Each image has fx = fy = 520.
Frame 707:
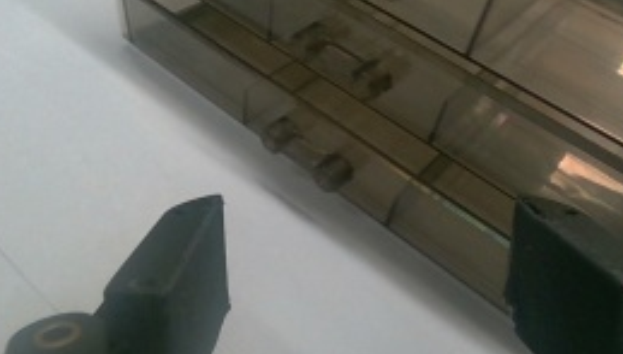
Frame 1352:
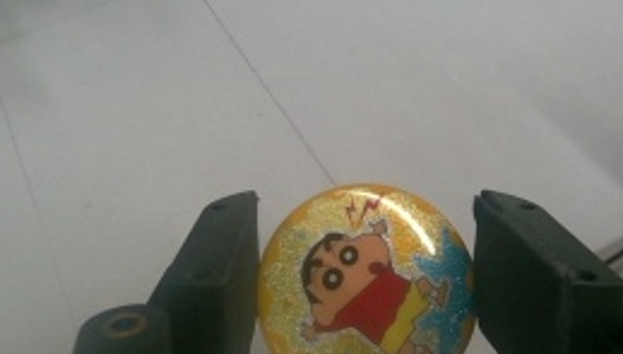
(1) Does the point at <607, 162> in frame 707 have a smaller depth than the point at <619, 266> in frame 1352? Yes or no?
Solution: yes
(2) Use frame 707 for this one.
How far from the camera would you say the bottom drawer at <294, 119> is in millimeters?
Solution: around 193 mm
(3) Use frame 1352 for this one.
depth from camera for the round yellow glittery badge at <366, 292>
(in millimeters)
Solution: around 85 mm
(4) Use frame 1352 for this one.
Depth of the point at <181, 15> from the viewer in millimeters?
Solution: around 231 mm
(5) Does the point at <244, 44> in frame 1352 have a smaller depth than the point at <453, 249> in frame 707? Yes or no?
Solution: no
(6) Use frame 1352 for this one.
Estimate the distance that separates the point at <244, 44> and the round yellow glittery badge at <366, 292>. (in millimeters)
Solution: around 157 mm
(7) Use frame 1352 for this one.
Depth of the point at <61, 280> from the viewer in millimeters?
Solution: around 165 mm
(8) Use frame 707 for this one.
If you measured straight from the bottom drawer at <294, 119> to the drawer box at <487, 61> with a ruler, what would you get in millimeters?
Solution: around 75 mm
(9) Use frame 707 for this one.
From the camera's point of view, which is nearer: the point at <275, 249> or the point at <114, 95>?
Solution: the point at <275, 249>
